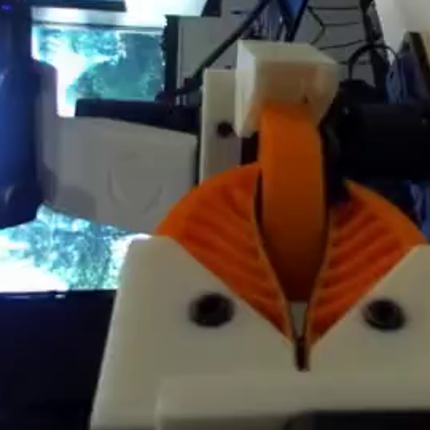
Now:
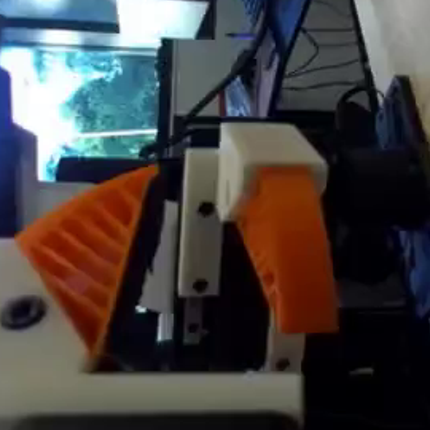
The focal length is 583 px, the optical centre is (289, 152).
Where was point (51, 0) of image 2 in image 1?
out of view
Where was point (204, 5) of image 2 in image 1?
out of view
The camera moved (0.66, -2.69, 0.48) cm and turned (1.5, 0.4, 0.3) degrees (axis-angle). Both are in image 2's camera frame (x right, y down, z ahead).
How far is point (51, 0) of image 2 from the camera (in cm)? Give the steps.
In image 1: out of view, so can't triangulate
Estimated depth ≈ 363.8 cm
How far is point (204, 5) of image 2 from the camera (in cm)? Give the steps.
In image 1: out of view, so can't triangulate
Estimated depth ≈ 244.0 cm
